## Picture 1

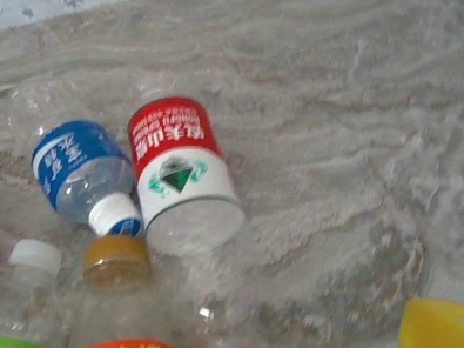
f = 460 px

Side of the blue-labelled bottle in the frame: left.
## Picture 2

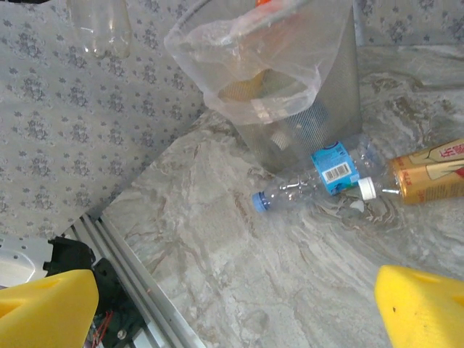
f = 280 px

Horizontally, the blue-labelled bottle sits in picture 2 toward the right.
